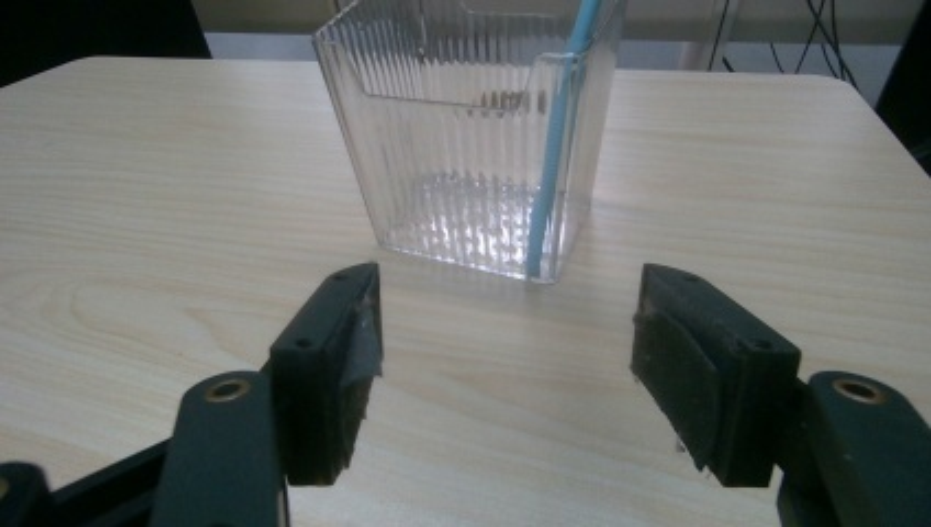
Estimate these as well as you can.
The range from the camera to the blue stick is 18.8 cm.
